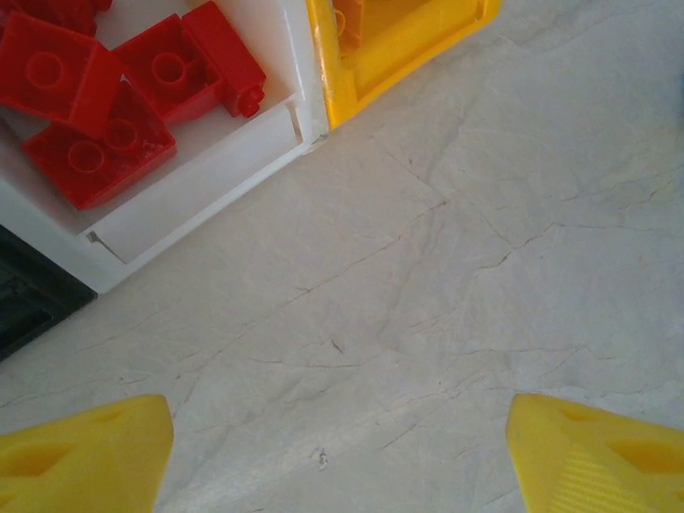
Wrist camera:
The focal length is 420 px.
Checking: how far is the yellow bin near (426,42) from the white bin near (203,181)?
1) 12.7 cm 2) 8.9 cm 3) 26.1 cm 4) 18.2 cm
1

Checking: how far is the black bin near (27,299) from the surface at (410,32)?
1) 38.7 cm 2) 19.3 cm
2

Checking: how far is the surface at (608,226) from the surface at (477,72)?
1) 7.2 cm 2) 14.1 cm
2

